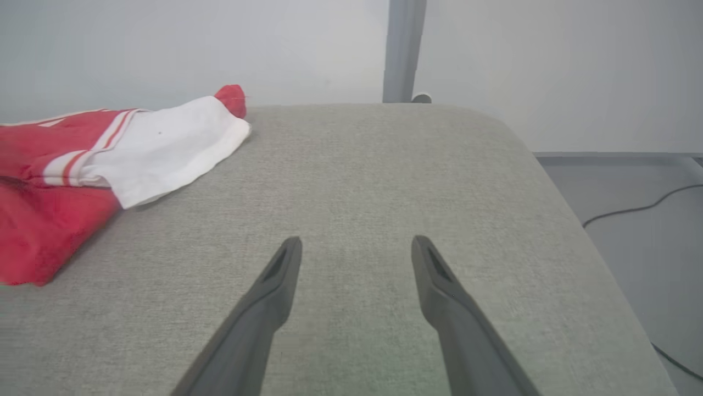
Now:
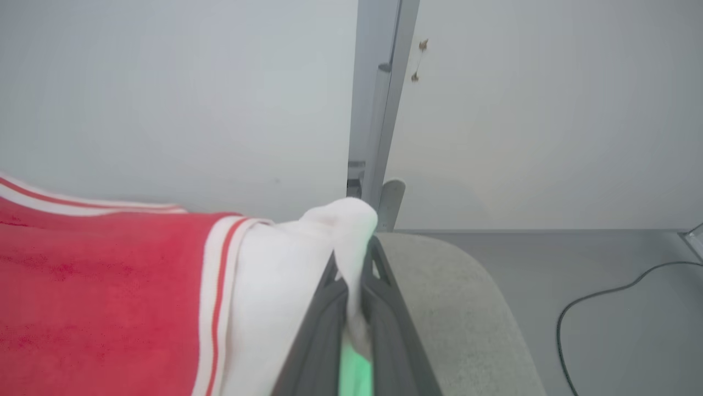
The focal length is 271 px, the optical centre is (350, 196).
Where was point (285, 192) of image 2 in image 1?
[329, 91]
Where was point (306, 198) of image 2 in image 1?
[346, 99]
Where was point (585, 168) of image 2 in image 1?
[600, 83]
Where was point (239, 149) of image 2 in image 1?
[295, 44]
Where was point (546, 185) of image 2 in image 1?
[564, 102]
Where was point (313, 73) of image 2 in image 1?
out of view
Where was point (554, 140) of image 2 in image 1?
[567, 50]
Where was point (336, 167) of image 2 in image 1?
[373, 65]
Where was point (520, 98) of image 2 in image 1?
[532, 4]
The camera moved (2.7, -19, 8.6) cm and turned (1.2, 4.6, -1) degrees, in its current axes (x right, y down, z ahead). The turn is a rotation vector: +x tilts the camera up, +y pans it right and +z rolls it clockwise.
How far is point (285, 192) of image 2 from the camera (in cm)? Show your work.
Same point in image 1: (329, 91)
Lens distortion: small
Corrected for the turn = (329, 91) rotated by (-1.2, -4.6, 1) degrees = (309, 96)
Disparity in y = 96 - 192 = -96 px
Pixels from centre = 96 - 196 = -100 px
Depth = (focal length × move down - pixels from centre × move ahead) / disparity = (271 × (-19) - (-100) × 8.6) / (-96) = (-5149 - (-860)) / (-96) = -4289 / (-96) = 44.7 cm
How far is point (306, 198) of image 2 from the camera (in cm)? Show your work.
Same point in image 1: (346, 99)
Lens distortion: small
Corrected for the turn = (346, 99) rotated by (-1.2, -4.6, 1) degrees = (326, 105)
Disparity in y = 105 - 198 = -93 px
Pixels from centre = 105 - 196 = -91 px
Depth = (focal length × move down - pixels from centre × move ahead) / disparity = (271 × (-19) - (-91) × 8.6) / (-93) = (-5149 - (-782.6)) / (-93) = -4366.4 / (-93) = 47.0 cm
